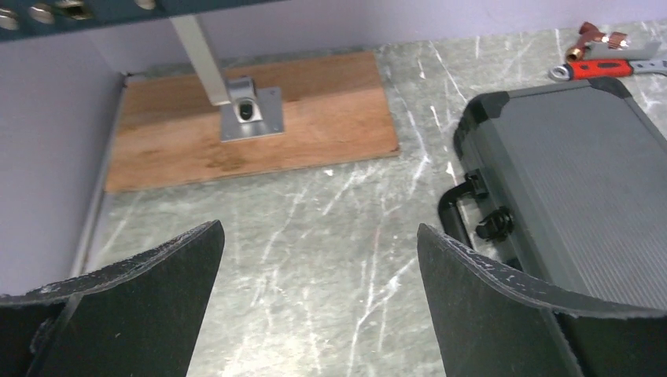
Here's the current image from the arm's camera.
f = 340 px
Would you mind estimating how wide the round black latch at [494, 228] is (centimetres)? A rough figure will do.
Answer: 3cm
